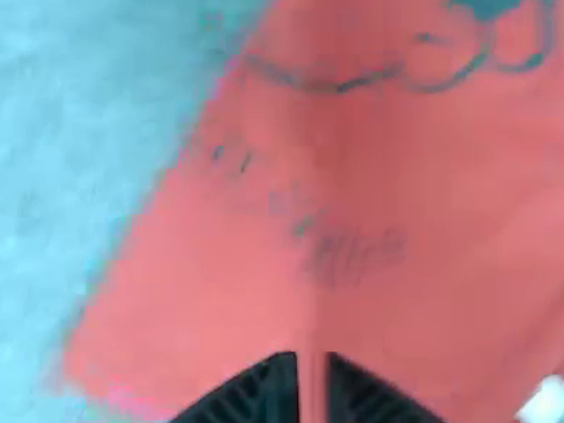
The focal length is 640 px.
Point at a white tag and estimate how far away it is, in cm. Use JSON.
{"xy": [554, 396], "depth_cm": 19.8}
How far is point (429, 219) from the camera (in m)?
0.19
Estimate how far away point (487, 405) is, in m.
0.20
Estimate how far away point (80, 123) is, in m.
0.19
